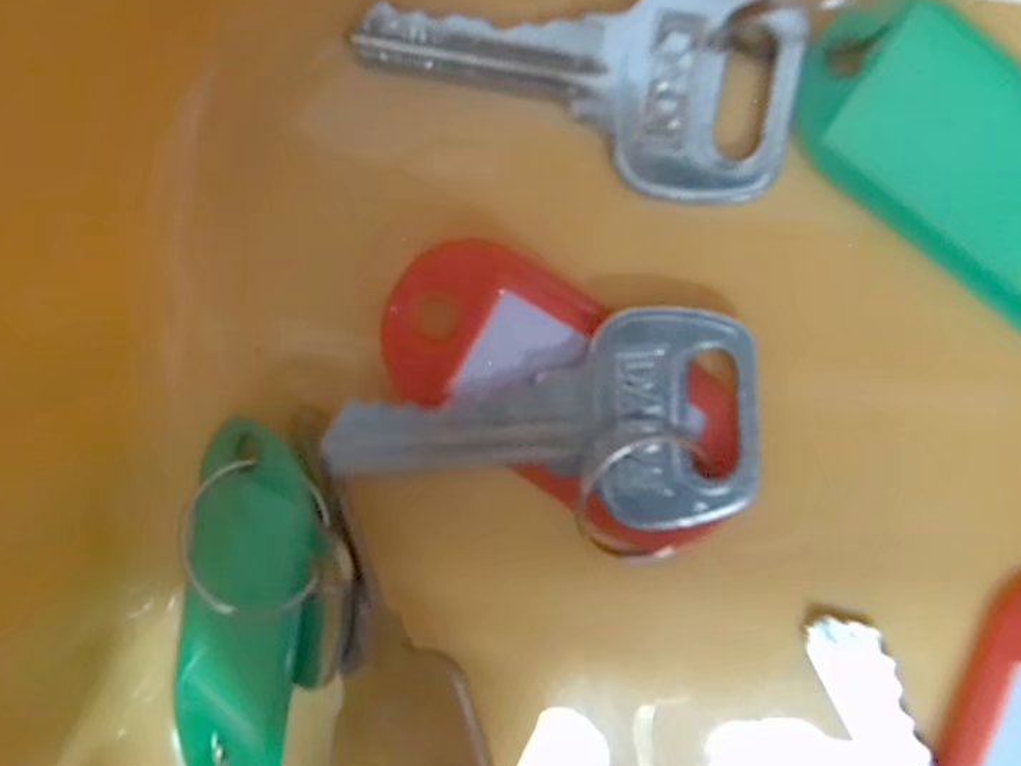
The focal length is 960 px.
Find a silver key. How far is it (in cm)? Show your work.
Position in the image: (633, 68)
Opposite edges: (361, 18), (793, 104)
Size in the image = √((793 − 361)² + (104 − 18)²) = 440 px
Actual size ≈ 5.2 cm
Distance = focal length × actual size ÷ size in the image = 960 × 5.2 ÷ 440 = 11.3 cm
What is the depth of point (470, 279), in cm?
12.1
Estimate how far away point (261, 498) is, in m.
0.122
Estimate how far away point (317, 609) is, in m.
0.124
